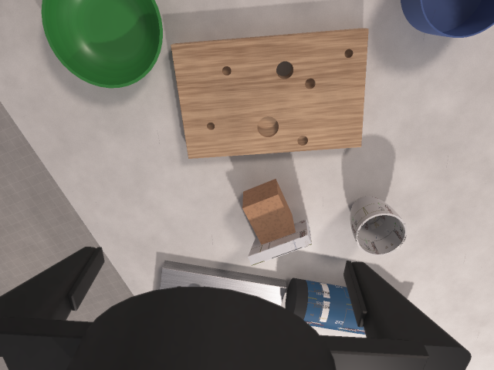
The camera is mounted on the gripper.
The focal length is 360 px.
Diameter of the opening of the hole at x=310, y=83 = 0.011 metres
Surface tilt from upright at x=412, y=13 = 1 degree
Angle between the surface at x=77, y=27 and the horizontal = 32 degrees
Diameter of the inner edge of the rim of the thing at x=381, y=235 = 0.052 metres
